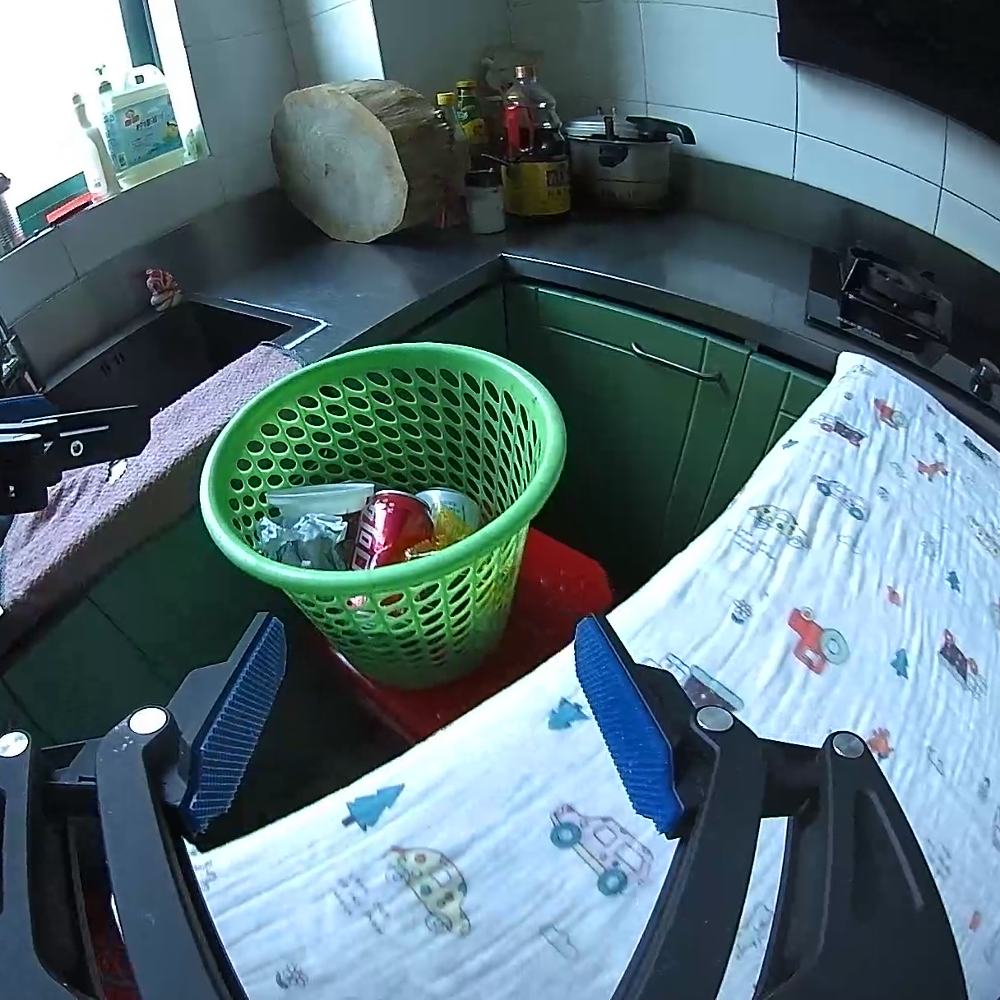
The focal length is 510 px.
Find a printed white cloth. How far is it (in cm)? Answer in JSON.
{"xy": [516, 857], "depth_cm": 17.3}
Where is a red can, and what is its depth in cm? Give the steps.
Location: (393, 522)
Opposite edges: (358, 527), (430, 539)
Span in the image = √((430 - 358)² + (539 - 527)²) = 73 px
Physical span ≈ 5.8 cm
Distance = focal length × physical span / span in the image = 510 × 5.8 / 73 = 40.5 cm
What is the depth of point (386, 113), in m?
0.579
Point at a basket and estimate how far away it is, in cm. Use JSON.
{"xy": [402, 415], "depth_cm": 49.4}
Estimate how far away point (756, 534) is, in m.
0.269
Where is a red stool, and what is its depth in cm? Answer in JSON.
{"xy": [562, 585], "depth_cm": 53.4}
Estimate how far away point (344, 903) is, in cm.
16.4
